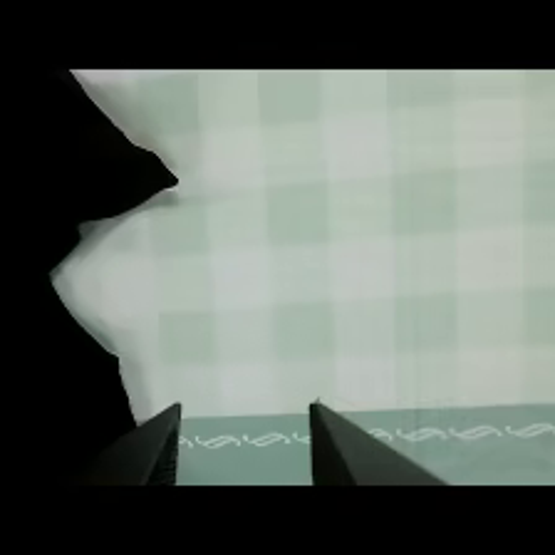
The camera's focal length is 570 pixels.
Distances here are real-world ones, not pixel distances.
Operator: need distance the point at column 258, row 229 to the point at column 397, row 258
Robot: It's about 0.09 m.
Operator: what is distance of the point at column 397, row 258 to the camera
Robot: Around 0.37 m.
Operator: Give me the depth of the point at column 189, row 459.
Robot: I'd say 0.43 m.
